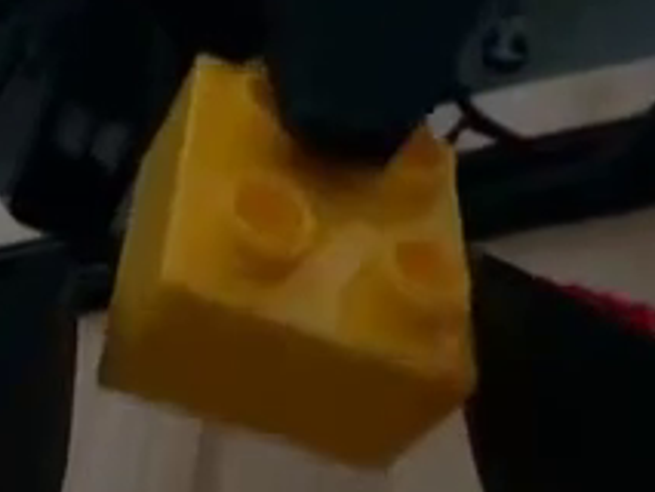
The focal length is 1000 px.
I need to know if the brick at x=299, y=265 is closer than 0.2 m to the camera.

yes

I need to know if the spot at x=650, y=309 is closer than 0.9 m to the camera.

yes

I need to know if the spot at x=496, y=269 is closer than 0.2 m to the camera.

yes

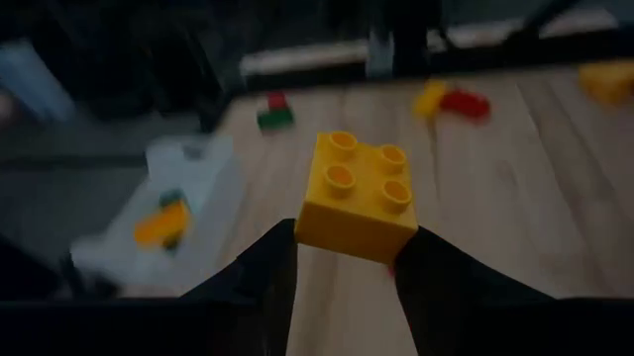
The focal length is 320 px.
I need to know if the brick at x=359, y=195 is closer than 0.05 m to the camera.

no

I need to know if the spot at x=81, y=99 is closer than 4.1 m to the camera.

yes

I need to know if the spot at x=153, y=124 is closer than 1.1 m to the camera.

no

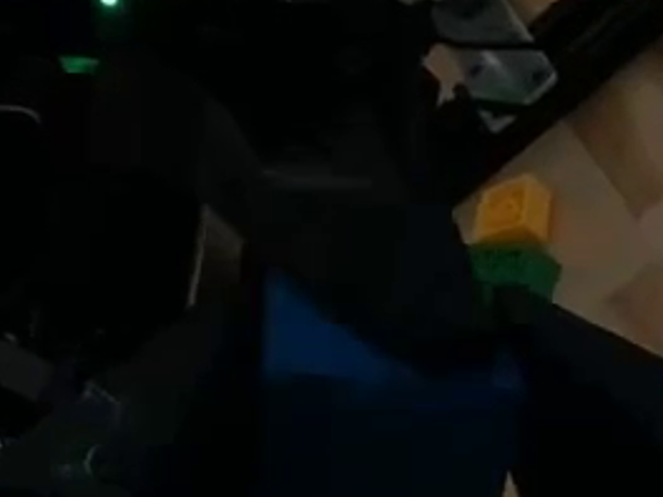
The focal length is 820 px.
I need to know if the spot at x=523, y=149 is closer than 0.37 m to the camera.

no

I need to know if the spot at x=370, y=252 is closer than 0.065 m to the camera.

no

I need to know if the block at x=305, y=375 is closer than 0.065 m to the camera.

no

